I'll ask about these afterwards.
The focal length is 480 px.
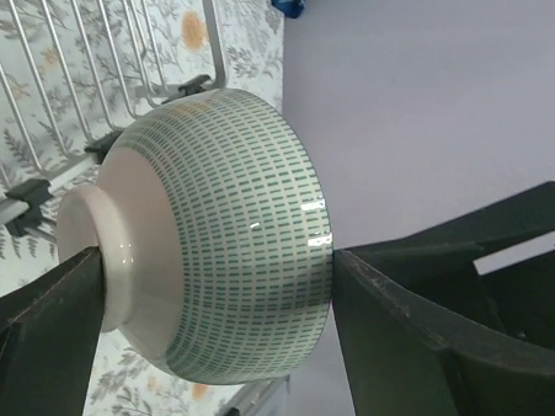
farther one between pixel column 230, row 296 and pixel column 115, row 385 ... Pixel column 115, row 385
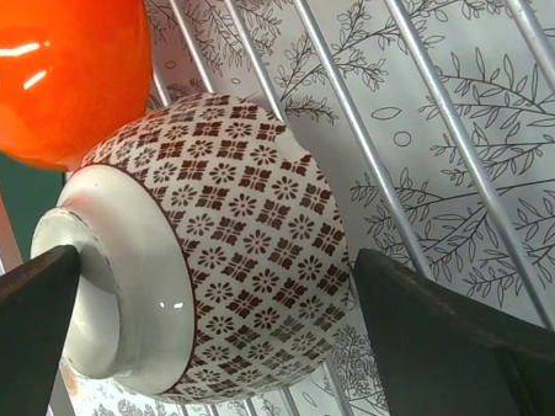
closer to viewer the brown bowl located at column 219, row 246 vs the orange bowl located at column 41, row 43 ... The brown bowl
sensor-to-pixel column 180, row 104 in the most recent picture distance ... 151 mm
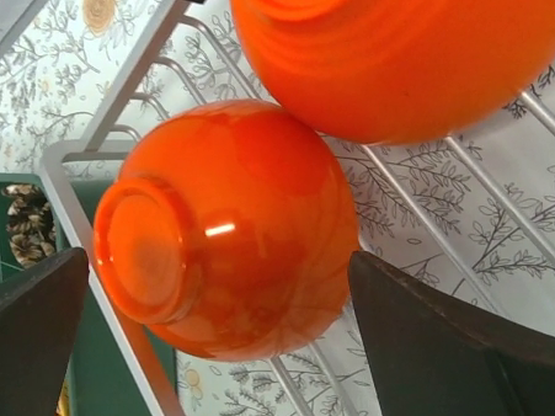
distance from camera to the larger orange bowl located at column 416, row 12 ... 116 mm
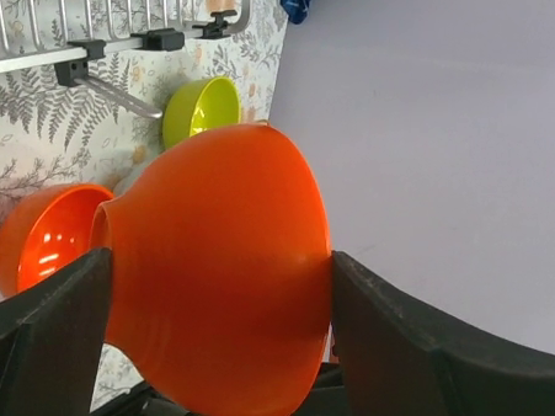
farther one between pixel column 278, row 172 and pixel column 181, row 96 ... Pixel column 181, row 96
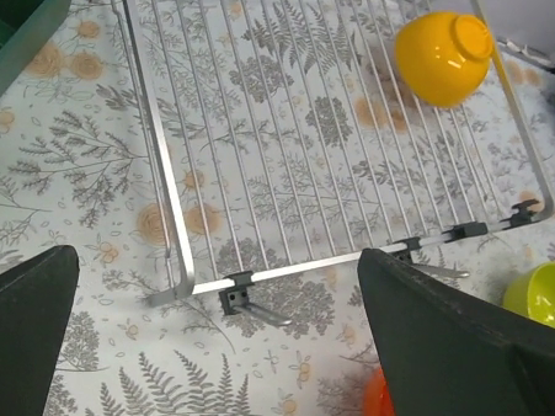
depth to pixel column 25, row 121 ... 384 mm
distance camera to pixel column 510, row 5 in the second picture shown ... 113 mm
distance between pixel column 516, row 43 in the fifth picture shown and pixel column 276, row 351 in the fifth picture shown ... 625 mm
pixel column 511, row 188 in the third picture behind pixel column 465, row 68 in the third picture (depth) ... 68 mm
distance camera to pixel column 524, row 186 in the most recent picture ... 669 mm
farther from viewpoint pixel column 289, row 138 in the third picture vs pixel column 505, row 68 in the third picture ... Pixel column 289, row 138 in the third picture
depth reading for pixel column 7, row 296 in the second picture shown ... 96 mm
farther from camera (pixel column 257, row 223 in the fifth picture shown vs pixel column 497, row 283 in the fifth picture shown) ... Pixel column 497, row 283 in the fifth picture shown
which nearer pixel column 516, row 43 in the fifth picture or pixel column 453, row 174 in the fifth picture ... Pixel column 453, row 174 in the fifth picture
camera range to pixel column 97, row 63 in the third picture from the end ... 338 mm
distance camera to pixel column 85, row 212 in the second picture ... 129 mm
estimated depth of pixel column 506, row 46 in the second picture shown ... 154 mm
